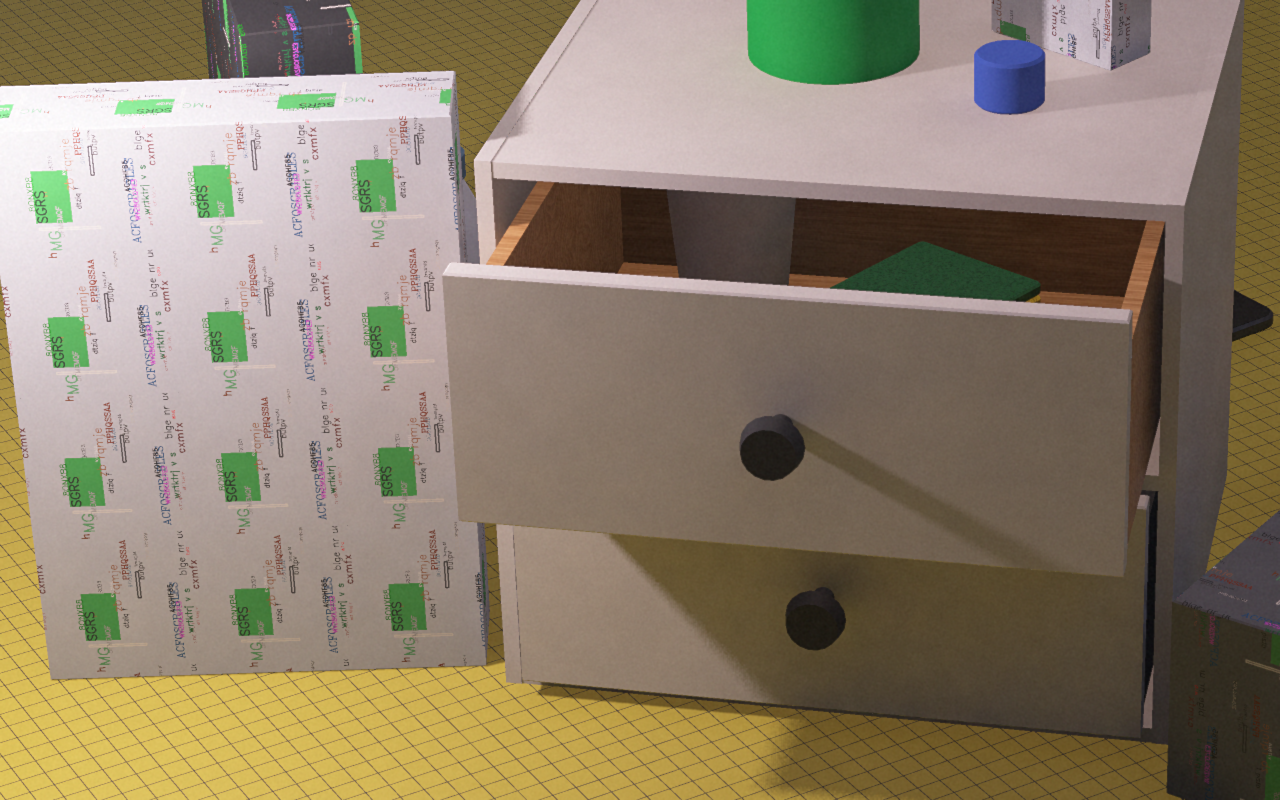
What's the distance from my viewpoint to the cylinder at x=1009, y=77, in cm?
174 centimetres
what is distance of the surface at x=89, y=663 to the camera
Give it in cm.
186 centimetres
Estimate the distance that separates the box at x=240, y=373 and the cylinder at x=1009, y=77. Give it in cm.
38 centimetres
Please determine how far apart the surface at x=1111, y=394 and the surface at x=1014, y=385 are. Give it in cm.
4 centimetres
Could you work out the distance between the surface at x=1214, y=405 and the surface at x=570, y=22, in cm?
36 centimetres
